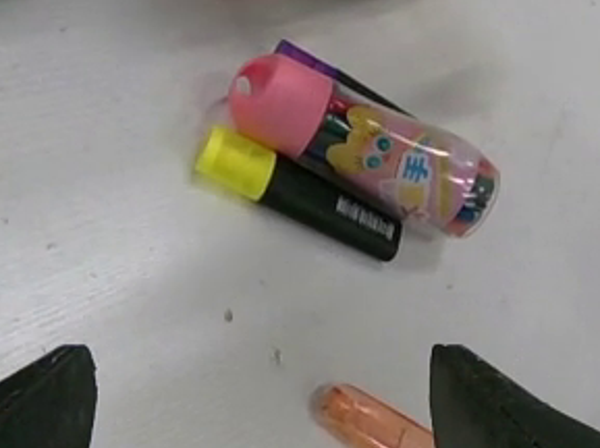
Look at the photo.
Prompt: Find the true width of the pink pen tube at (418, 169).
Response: roughly 38 mm

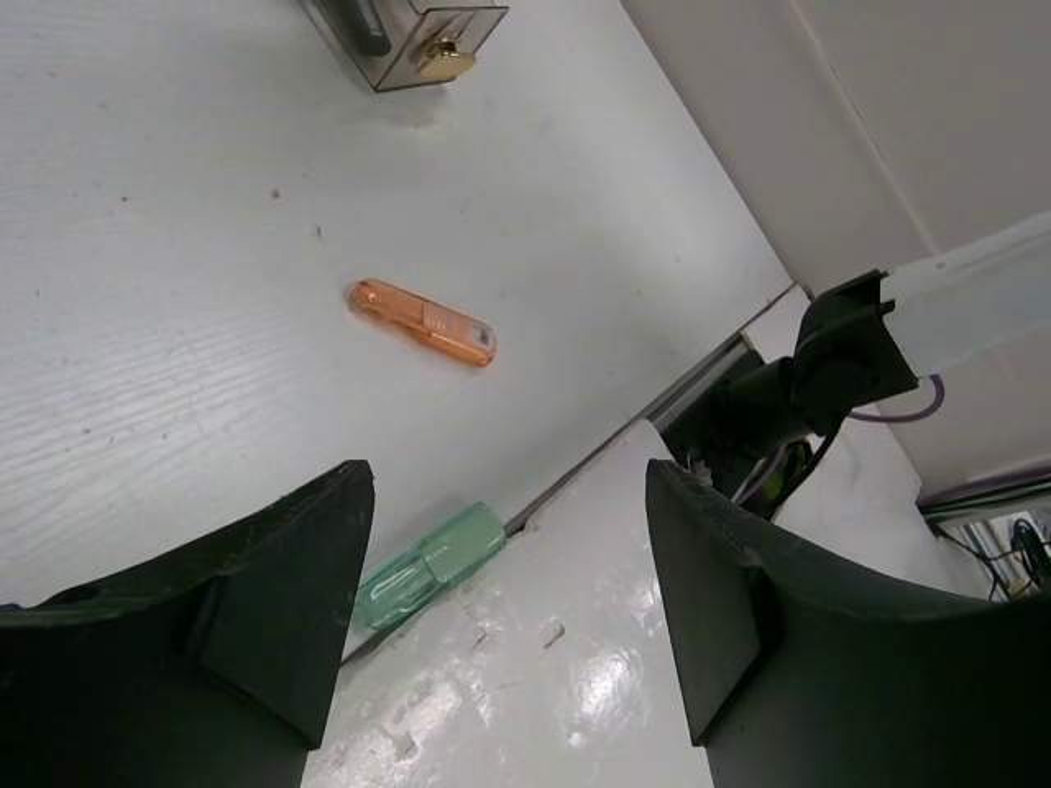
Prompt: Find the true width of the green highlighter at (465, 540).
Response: roughly 23 mm

